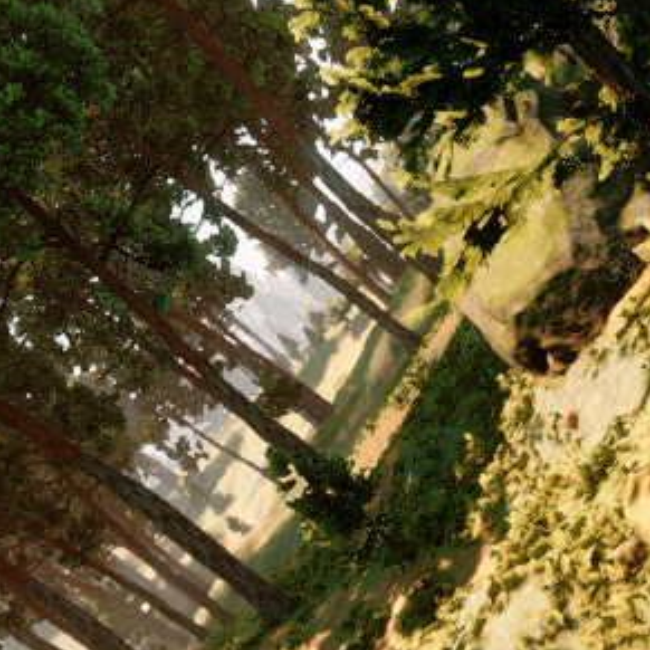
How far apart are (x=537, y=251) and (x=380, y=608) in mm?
7427

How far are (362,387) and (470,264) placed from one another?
39.5 metres

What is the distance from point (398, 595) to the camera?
43.5ft

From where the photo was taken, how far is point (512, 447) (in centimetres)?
1225

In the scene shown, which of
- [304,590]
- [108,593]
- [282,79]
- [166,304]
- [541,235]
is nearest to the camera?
[541,235]

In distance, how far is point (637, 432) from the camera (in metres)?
7.61

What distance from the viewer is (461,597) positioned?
10938 mm

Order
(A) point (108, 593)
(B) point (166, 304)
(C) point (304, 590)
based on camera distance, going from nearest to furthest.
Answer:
(C) point (304, 590) → (B) point (166, 304) → (A) point (108, 593)

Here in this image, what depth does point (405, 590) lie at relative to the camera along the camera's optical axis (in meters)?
13.1

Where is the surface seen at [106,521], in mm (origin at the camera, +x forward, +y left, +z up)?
(37070, 11506, -10514)

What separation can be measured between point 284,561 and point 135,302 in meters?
20.6

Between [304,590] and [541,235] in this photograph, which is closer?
[541,235]

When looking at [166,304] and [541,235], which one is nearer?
[541,235]

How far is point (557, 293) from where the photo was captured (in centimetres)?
1049

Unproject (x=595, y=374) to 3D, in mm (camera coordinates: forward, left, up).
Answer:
(10214, -3928, -755)

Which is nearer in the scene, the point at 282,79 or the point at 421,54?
the point at 421,54

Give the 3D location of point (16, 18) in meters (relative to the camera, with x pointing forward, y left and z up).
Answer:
(19.76, 7.37, 7.06)

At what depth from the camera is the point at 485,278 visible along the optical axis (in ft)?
38.8

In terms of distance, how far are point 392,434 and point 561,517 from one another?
599 inches

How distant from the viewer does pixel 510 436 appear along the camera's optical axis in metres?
12.4

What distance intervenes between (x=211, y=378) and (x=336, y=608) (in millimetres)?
7911

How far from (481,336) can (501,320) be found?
10.4 feet

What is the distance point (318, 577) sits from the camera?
20.0 m
